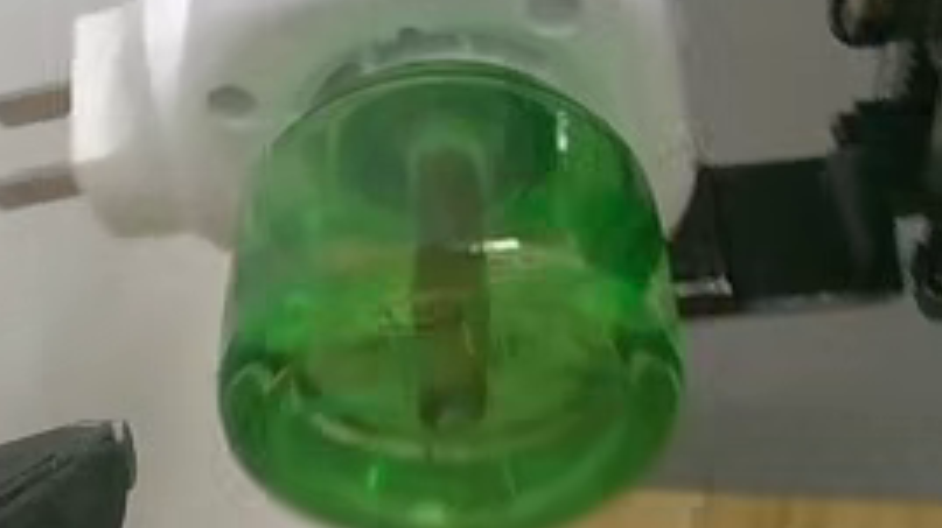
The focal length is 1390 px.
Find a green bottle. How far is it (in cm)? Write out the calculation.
Location: (456, 358)
Edge pixels: (229, 304), (674, 304)
Apparent span = 674 - 229 = 445 px
Actual span ~ 3.8 cm
Distance = focal length * actual span / apparent span = 1390 * 3.8 / 445 = 11.9 cm
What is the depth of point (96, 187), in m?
0.149
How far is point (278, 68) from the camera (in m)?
0.127
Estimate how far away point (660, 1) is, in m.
0.127
